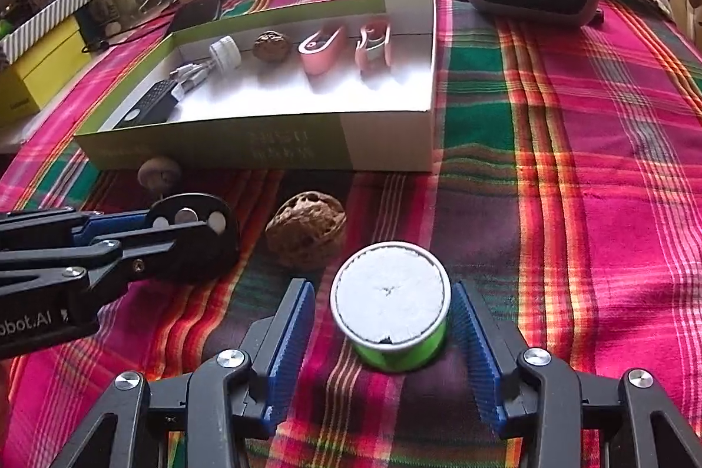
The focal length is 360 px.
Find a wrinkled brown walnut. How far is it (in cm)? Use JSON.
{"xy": [305, 233], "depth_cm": 12.7}
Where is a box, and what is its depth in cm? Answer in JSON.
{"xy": [252, 116], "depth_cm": 15.3}
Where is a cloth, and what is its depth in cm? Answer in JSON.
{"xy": [612, 201], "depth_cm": 14.2}
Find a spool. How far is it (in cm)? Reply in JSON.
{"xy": [390, 295], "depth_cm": 9.9}
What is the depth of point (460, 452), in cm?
9.1
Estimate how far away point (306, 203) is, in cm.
13.3
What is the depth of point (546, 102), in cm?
19.0
